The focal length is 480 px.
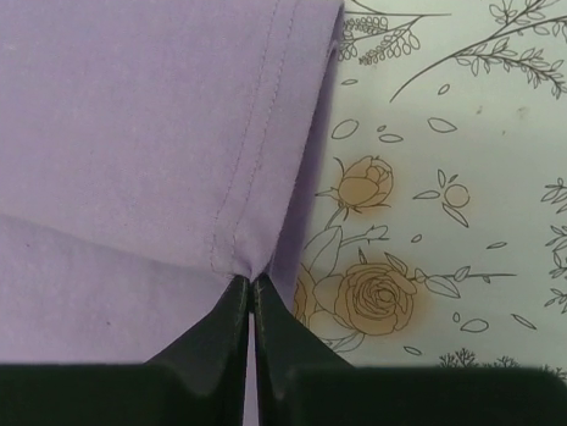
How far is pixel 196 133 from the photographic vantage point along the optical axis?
0.17m

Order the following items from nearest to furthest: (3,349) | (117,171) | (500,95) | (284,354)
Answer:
(284,354)
(500,95)
(117,171)
(3,349)

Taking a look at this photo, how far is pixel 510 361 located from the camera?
16.2cm

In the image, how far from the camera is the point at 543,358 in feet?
0.53

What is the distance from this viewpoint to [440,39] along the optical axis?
0.15m

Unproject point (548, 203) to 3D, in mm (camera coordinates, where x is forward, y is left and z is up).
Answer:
(155, -83, 3)

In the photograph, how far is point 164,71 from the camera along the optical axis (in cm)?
17.0

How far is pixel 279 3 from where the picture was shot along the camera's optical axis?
162mm

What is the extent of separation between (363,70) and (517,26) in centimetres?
4.7

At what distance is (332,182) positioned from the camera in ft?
0.54

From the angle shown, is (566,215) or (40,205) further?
(40,205)

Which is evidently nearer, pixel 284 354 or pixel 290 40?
pixel 284 354

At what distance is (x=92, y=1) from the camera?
0.17 meters

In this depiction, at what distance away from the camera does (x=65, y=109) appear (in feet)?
0.58

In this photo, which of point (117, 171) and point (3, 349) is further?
point (3, 349)

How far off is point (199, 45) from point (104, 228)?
0.08 meters

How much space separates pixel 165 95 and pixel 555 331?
15.4 centimetres

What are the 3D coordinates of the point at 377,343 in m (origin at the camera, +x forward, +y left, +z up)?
(0.170, -0.033, -0.046)

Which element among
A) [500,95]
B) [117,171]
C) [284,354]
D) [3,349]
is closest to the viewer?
[284,354]

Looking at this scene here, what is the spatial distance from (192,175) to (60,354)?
0.316 feet

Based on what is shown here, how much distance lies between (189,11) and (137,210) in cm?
7.4

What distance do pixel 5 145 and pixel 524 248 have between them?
19.4cm

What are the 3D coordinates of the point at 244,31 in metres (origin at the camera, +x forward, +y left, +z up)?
(0.164, 0.014, 0.062)
